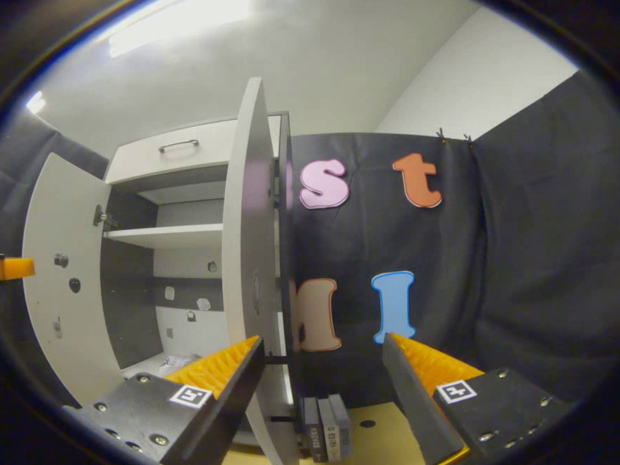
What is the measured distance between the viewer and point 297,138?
3.118 ft

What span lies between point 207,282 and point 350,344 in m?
0.558

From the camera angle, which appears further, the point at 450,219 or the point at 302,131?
the point at 302,131

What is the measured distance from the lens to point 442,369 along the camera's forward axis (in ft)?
0.267

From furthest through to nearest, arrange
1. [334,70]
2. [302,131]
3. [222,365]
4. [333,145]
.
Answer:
[302,131], [334,70], [333,145], [222,365]

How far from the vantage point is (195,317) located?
25.18 inches

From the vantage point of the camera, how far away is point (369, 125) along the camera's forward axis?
228.3 centimetres

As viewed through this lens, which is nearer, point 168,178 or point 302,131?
point 168,178

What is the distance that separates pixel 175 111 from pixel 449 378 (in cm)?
254.5

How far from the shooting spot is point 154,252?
69.2 cm

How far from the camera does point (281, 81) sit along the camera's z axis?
5.196ft

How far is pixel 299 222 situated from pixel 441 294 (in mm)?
609

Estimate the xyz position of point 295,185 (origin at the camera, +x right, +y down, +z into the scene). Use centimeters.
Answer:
(-5.5, -20.3, 85.8)

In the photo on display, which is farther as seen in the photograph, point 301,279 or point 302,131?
point 302,131

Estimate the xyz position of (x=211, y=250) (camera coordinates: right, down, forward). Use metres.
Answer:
(-0.321, 0.064, 0.694)

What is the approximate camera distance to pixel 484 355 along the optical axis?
580mm

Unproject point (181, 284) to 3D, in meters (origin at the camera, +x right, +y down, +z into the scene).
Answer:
(-0.436, 0.190, 0.667)

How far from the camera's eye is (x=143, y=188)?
20.28 inches

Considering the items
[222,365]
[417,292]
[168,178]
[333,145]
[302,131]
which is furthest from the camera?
[302,131]

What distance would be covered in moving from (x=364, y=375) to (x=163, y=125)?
282.2 centimetres

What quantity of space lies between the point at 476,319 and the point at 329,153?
100.7 cm

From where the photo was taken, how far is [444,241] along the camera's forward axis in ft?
2.461

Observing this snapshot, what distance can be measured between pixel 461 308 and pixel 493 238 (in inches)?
13.63
